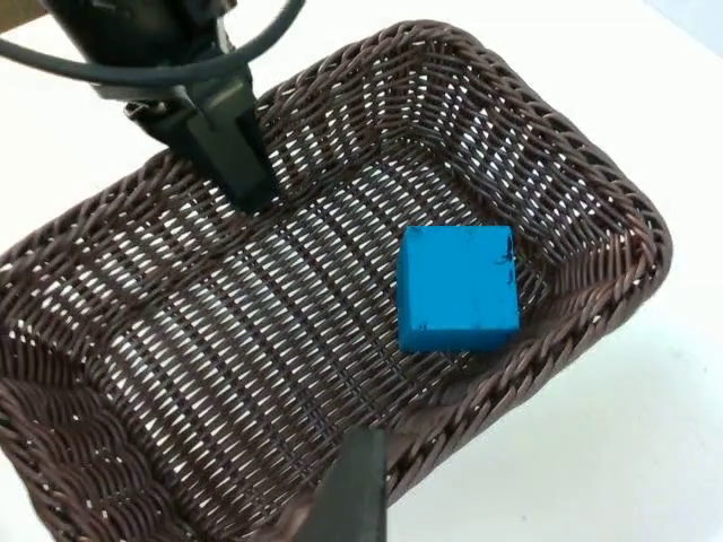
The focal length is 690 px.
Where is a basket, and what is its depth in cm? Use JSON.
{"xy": [197, 347], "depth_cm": 45.2}
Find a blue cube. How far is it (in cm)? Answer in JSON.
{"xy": [455, 270], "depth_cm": 38.4}
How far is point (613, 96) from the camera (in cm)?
60.4
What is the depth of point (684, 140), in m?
0.579
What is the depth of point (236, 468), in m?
0.412
